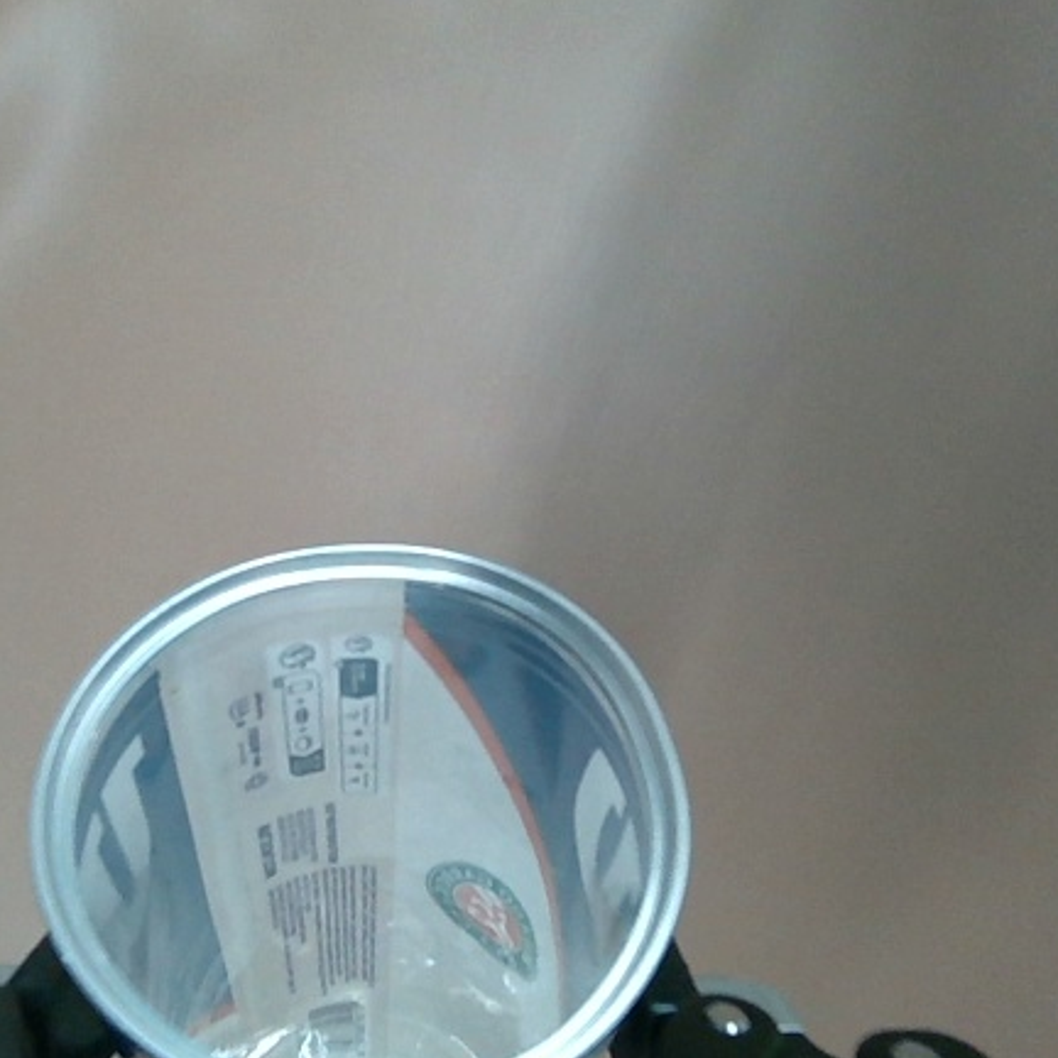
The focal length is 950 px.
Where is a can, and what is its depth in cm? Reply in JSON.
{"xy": [361, 816], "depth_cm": 16.2}
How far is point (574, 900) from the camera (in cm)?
14.5
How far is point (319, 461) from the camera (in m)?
0.429
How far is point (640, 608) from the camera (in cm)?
42.9
